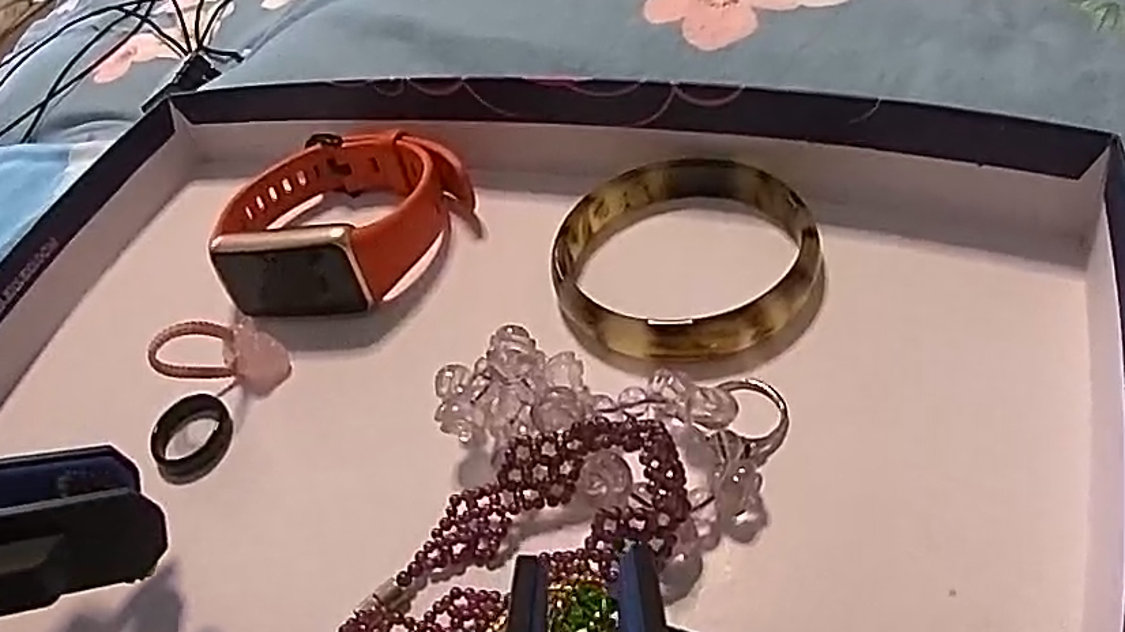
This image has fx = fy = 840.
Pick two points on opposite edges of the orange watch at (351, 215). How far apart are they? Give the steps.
Real span ~ 7.0 cm
Edge pixels: (233, 300), (447, 148)
Span in pixels = sqrt((447 - 233)**2 + (300 - 148)**2) = 262 px
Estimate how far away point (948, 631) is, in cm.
12.6
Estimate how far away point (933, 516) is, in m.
0.141
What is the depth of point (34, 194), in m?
0.314
